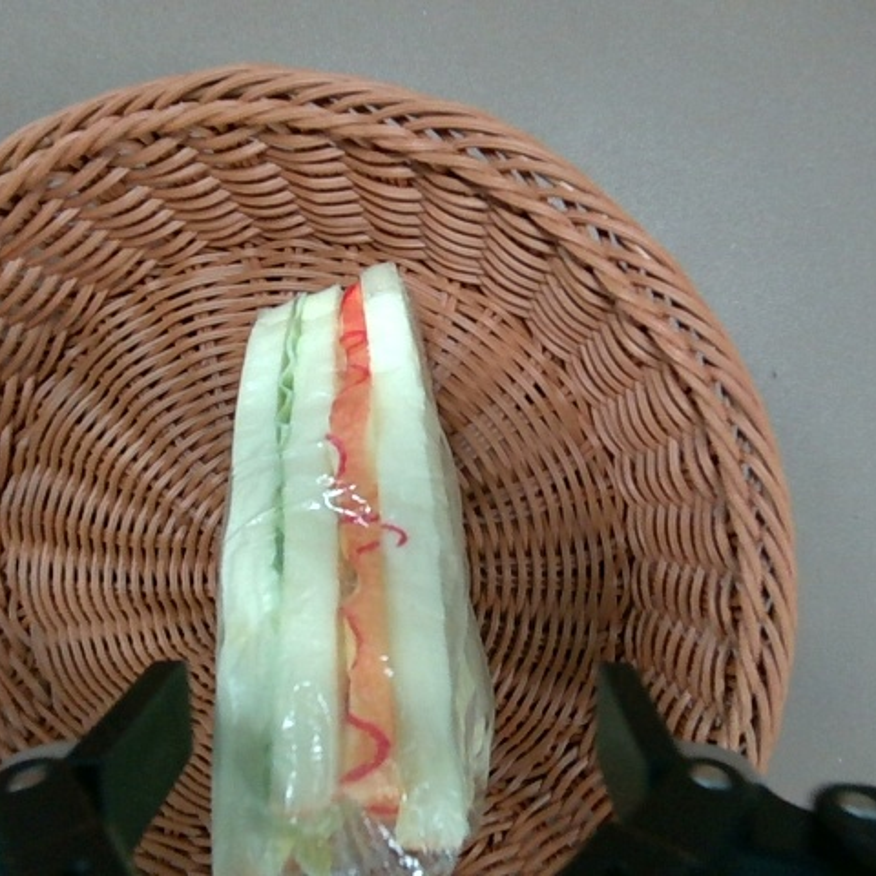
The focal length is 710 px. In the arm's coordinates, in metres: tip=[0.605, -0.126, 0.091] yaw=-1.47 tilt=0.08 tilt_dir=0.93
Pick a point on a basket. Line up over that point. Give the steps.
Basket: at (630, 438)
Where the gripper would land: (399, 674)
Gap right in the image ≈ 0.063 m
Gap up in the image ≈ 0.049 m
Image right, in the arm's axes = (cos(yaw), sin(yaw)) = (cos(-1.47), sin(-1.47)) = (0.101, -0.995)
Image up, in the arm's axes = (-sin(yaw), cos(yaw)) = (0.995, 0.101)
Move = gap right × image right + gap up × image up = 0.063 × (0.101, -0.995) + 0.049 × (0.995, 0.101) = (0.055, -0.058) m
New position = tip + move = (0.605, -0.126) + (0.055, -0.058) = (0.660, -0.184) m
Length of the move = √(0.055² + (-0.058)²) = 0.080 m
Lined up before the move (within 0.02 m)? 0.080 ≥ 0.02, so no
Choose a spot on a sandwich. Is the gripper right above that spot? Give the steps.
Sandwich: at (345, 584)
Where the gripper would land: (399, 674)
Gap right in the image ≈ -0.009 m
Gap up in the image ≈ 0.026 m
Image right, in the arm's axes = (cos(yaw), sin(yaw)) = (cos(-1.47), sin(-1.47)) = (0.101, -0.995)
Image up, in the arm's axes = (-sin(yaw), cos(yaw)) = (0.995, 0.101)
Move = gap right × image right + gap up × image up = -0.009 × (0.101, -0.995) + 0.026 × (0.995, 0.101) = (0.025, 0.012) m
New position = tip + move = (0.605, -0.126) + (0.025, 0.012) = (0.630, -0.114) m
Length of the move = √(0.025² + 0.012²) = 0.028 m
Lined up (within 0.02 m)? 0.028 ≥ 0.02, so no
